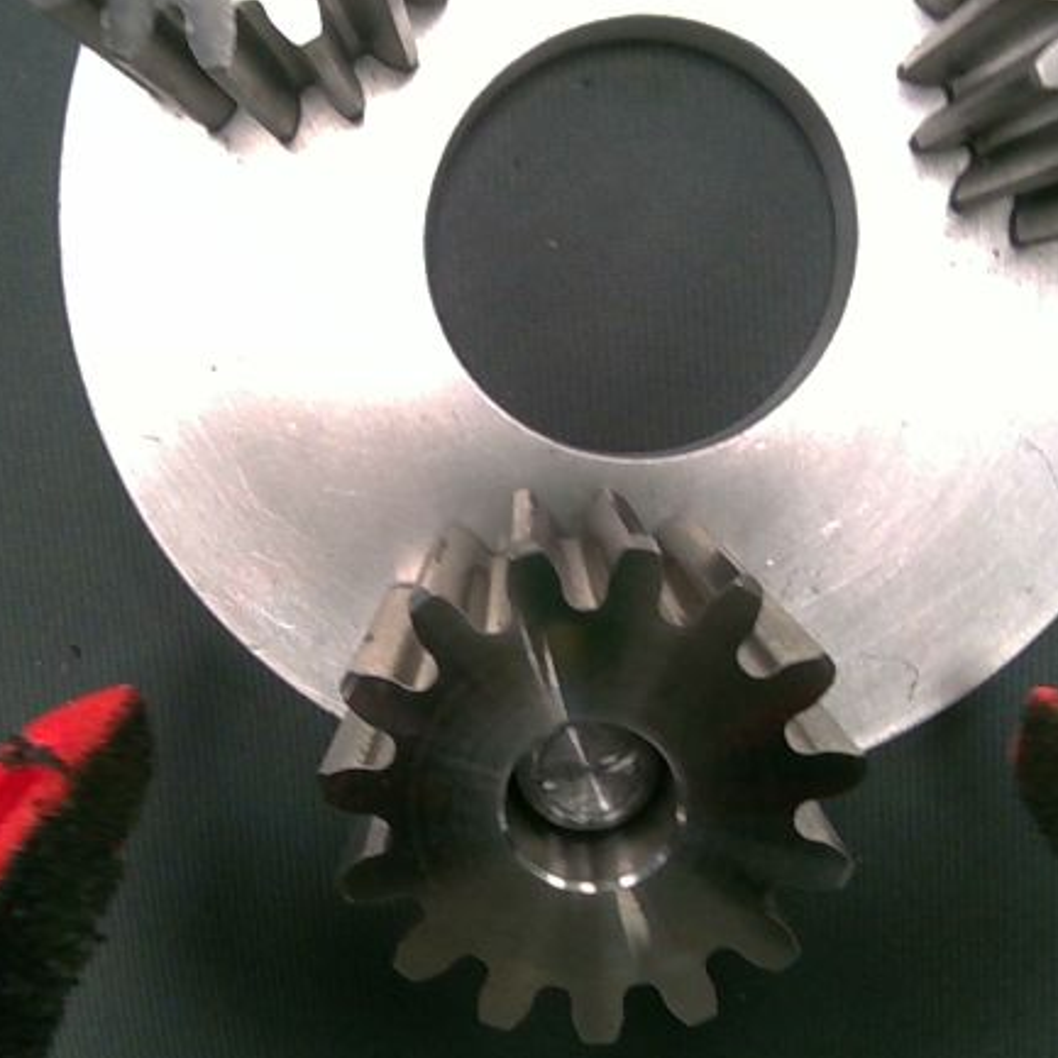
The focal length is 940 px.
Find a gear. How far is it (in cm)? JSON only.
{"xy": [585, 751], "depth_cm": 9.0}
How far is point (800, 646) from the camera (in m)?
0.08
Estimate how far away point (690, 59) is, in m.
0.11
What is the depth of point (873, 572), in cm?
11.4
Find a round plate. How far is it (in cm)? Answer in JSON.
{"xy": [927, 499], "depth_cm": 11.2}
